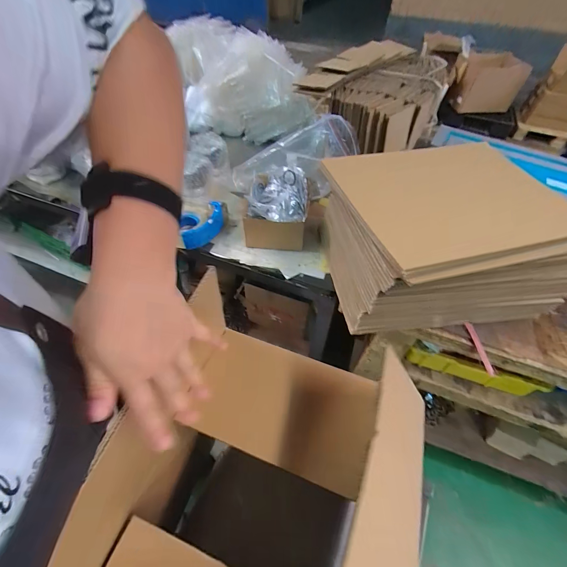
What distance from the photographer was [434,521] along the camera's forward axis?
94.8cm

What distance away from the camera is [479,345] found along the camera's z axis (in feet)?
2.034

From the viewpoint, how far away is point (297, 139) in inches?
29.23

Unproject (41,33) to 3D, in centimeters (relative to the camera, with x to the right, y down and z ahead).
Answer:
(-14.5, -15.0, 17.8)

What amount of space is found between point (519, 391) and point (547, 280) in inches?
12.93

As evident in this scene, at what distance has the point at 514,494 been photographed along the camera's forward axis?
3.488 feet

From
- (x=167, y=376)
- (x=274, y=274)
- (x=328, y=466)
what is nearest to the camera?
(x=167, y=376)

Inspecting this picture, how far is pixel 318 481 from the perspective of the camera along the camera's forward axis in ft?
1.210

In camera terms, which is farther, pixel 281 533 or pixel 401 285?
pixel 281 533

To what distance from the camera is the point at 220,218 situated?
0.776 m

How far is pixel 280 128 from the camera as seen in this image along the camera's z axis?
1049 mm

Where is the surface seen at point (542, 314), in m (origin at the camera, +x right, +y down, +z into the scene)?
(0.563, 0.066, 0.646)

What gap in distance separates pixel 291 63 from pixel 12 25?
4.211ft

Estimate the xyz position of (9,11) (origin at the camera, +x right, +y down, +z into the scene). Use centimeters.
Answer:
(-15.2, -15.1, 16.5)

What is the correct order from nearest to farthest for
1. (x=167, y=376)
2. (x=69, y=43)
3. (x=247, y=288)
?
(x=69, y=43), (x=167, y=376), (x=247, y=288)

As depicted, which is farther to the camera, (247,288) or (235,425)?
(247,288)

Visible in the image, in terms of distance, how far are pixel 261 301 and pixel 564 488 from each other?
1.131m

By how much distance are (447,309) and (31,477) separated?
629 mm

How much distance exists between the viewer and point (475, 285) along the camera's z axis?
0.540m

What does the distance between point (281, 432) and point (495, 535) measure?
109.7 centimetres

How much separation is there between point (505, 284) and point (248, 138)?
37.84 inches

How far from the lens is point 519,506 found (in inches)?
40.98

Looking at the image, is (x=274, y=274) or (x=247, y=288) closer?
(x=274, y=274)
